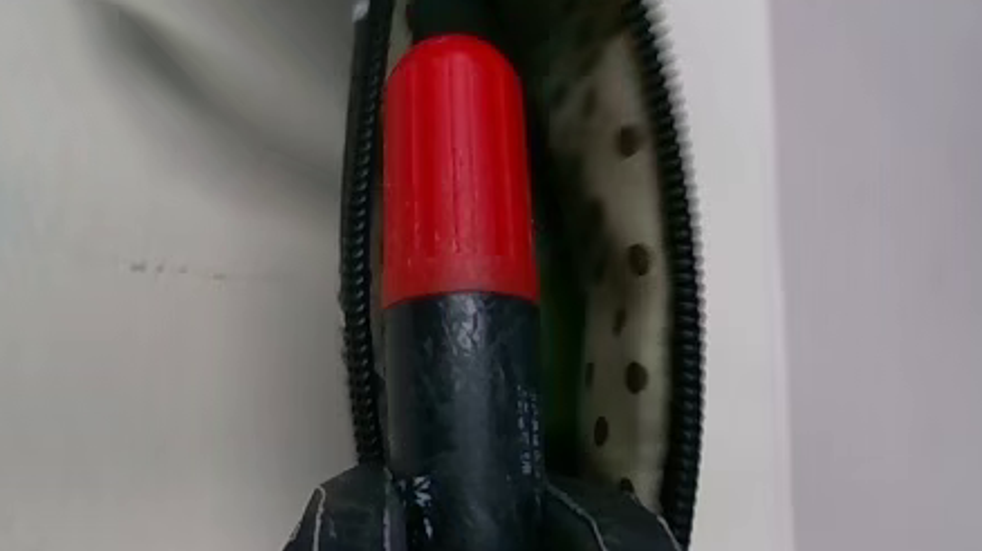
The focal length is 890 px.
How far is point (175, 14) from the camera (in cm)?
17.3
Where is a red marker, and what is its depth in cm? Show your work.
Position in the image: (456, 222)
Edges: (403, 485), (542, 479)
Apparent span = √((542 - 403)² + (485 - 479)²) = 139 px
Actual span ≈ 1.4 cm
Depth = focal length · actual span / apparent span = 890 · 1.4 / 139 = 9.0 cm
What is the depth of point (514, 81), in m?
0.110
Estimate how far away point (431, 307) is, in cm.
9.7
